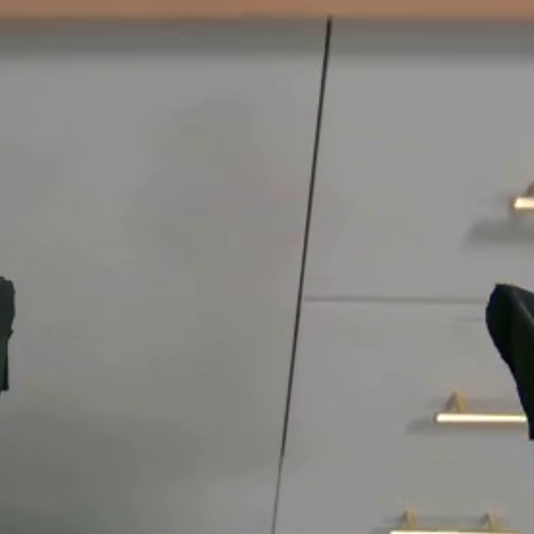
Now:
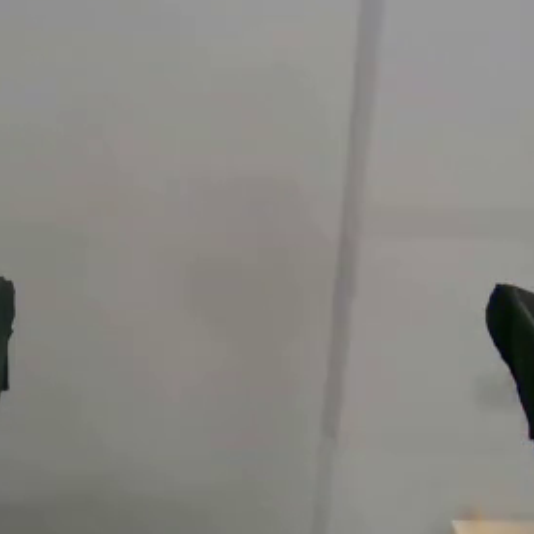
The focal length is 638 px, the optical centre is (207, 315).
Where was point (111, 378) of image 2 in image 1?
[87, 414]
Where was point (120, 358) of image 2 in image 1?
[96, 399]
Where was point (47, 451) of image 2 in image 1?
[29, 470]
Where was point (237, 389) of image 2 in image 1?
[199, 423]
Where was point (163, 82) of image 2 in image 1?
[134, 192]
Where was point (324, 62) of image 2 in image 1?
[275, 182]
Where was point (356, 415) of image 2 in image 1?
[304, 442]
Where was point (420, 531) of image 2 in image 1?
[360, 526]
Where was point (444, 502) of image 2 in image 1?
[379, 505]
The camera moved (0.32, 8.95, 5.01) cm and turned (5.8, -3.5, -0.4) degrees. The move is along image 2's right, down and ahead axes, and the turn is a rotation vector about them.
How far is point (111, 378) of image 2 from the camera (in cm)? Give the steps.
In image 1: (87, 414)
Lens distortion: small
Without the rotation = (87, 414) rotated by (-5.8, 3.5, 0.4) degrees = (124, 479)
Parallax in y = 479 - 378 = 101 px
Pixels from centre = 479 - 315 = 164 px
Depth = (focal length * move down - pixels from centre * move ahead) / parallax = (638 * 8.95 - 164 * 5.01) / 101 = (5710.1 - 821.64) / 101 = 4888.46 / 101 = 48.4 cm
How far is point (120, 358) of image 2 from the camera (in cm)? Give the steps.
In image 1: (96, 399)
Lens distortion: small
Without the rotation = (96, 399) rotated by (-5.8, 3.5, 0.4) degrees = (133, 464)
Parallax in y = 464 - 358 = 106 px
Pixels from centre = 464 - 315 = 149 px
Depth = (focal length * move down - pixels from centre * move ahead) / parallax = (638 * 8.95 - 149 * 5.01) / 106 = (5710.1 - 746.49) / 106 = 4963.61 / 106 = 46.8 cm
